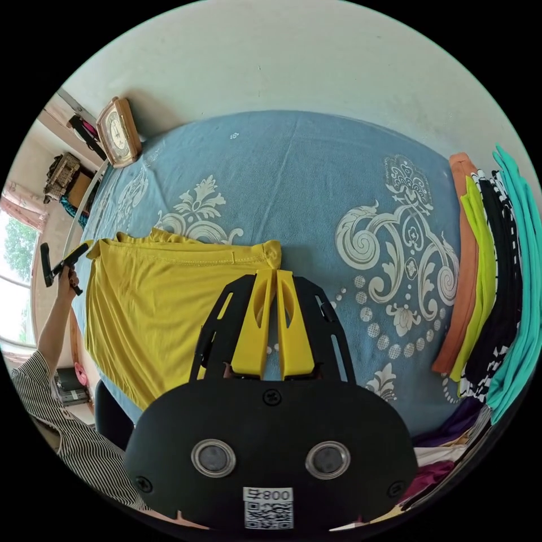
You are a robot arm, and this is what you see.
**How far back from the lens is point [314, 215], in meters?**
0.230 meters or so.

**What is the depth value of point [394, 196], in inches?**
Point [394, 196] sits about 8.1 inches away.

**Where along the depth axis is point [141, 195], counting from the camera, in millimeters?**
Close to 356 millimeters.

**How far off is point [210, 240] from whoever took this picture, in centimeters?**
Depth: 26.1 centimeters.

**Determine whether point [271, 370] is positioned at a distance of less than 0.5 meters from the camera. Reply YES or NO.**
YES

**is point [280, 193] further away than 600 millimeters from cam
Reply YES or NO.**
NO

